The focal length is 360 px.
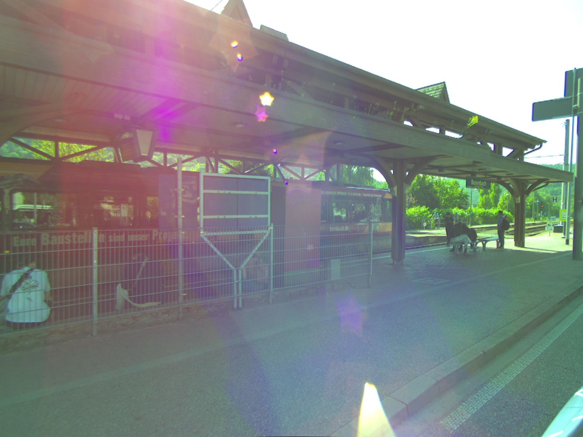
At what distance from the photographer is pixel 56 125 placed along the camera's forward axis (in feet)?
21.8

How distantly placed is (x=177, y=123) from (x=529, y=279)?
809cm

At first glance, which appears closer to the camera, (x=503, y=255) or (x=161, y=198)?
(x=161, y=198)

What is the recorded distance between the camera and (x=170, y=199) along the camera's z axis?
492cm

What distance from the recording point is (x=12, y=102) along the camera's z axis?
5.40 meters

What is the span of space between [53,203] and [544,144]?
2005cm

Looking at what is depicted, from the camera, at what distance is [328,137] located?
25.2 feet

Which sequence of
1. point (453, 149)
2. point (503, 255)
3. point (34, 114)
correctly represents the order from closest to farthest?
1. point (34, 114)
2. point (453, 149)
3. point (503, 255)

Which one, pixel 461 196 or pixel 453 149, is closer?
pixel 453 149

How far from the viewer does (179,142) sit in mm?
8181

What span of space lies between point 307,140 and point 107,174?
8.43 meters

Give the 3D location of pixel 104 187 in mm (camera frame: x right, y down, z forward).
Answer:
(-6583, -1045, 12845)

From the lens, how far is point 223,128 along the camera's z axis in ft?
22.7

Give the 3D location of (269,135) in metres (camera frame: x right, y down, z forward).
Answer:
(-0.46, -1.65, 7.44)

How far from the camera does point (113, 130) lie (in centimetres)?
721

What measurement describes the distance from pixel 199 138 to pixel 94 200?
910 centimetres

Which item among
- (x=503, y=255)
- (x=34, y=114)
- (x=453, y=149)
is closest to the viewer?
(x=34, y=114)

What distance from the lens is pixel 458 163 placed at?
11.9 m

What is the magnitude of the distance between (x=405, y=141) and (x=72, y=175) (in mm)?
10794

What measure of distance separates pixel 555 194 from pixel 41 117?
3105cm

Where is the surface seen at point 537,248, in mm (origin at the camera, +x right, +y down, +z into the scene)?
(11081, 1287, 16087)

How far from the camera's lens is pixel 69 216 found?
12189 mm

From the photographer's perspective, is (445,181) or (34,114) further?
(445,181)
